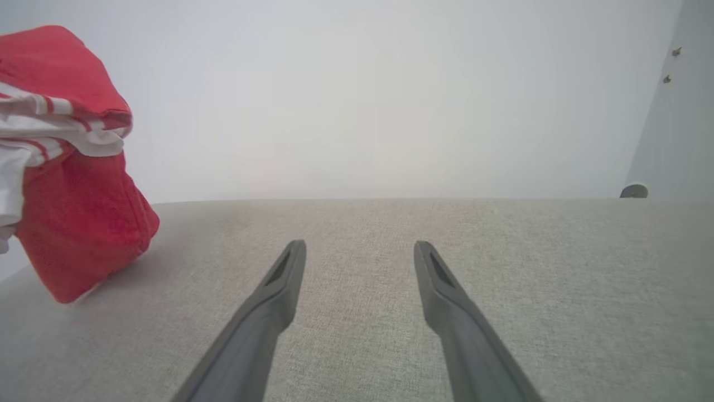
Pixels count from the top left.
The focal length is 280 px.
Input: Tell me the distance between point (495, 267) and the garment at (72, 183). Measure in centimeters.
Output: It comes to 35.2 cm.
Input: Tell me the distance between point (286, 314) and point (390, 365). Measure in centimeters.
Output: It comes to 11.4 cm.
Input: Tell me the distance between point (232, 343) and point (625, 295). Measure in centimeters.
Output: It comes to 24.4 cm.
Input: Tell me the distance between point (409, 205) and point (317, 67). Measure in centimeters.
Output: It comes to 31.0 cm.
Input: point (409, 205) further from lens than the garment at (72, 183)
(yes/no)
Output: yes
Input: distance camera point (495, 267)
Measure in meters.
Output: 0.220 m, roughly.
